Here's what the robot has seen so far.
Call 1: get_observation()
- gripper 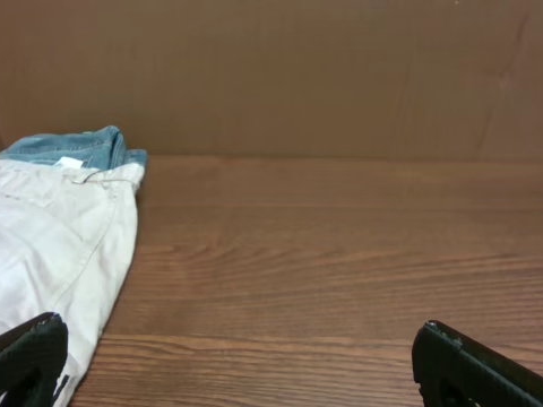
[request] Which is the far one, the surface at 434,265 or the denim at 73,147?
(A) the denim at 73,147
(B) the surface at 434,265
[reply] A
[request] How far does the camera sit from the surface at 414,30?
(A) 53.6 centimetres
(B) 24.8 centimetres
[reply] A
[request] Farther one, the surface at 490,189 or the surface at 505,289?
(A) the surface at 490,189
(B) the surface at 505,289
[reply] A
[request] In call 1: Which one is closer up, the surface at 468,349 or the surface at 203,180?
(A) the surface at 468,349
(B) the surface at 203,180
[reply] A
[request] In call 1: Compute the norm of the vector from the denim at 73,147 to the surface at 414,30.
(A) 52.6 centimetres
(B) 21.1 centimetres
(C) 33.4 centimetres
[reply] A
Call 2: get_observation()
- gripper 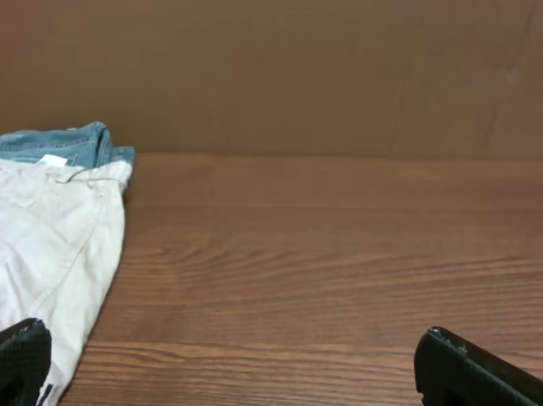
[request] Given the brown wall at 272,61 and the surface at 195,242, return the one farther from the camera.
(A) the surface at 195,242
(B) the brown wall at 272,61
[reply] B
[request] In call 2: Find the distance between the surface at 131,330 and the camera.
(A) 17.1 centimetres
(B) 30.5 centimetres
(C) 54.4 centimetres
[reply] B
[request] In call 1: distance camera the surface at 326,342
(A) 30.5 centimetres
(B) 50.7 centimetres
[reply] A
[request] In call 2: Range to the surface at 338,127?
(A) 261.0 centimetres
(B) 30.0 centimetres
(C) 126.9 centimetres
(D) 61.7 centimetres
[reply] D
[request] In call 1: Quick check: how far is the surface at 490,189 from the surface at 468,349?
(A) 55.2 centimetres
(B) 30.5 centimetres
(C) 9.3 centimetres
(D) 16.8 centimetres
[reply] A
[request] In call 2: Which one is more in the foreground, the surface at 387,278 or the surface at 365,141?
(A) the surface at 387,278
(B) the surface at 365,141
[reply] A
